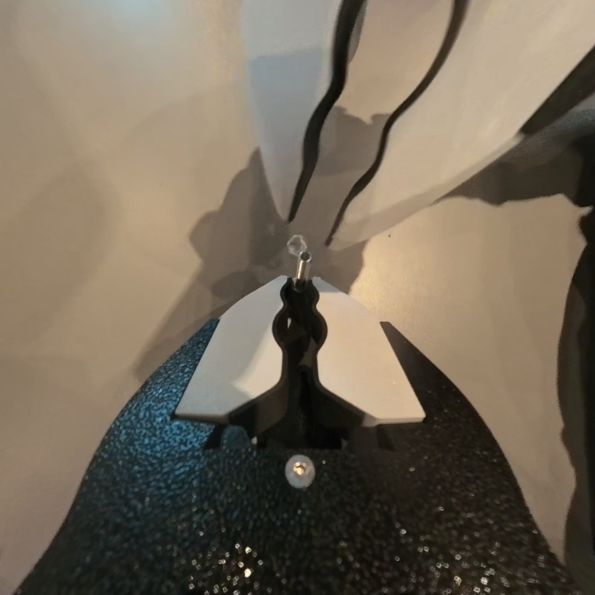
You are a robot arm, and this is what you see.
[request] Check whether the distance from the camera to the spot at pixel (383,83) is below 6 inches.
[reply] nope
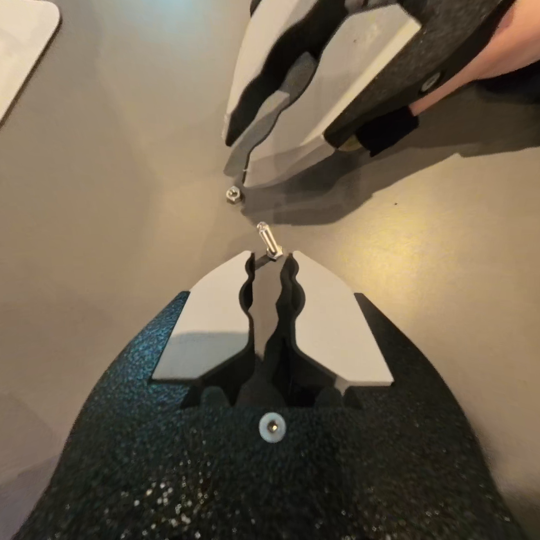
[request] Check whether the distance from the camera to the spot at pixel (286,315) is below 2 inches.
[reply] nope
